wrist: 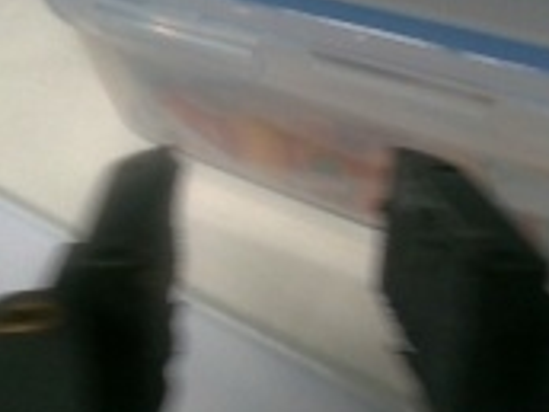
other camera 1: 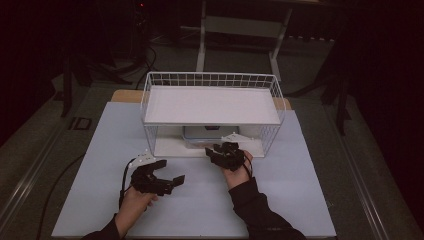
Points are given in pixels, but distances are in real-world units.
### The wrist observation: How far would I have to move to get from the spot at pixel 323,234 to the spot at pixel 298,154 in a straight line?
~3 cm

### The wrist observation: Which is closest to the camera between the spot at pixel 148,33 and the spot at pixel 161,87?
the spot at pixel 148,33

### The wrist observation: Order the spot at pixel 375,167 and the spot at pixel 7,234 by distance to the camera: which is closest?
the spot at pixel 375,167

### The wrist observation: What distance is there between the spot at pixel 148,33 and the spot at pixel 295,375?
~8 cm

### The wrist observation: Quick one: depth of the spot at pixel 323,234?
~17 cm

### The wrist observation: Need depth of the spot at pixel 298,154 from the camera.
~15 cm

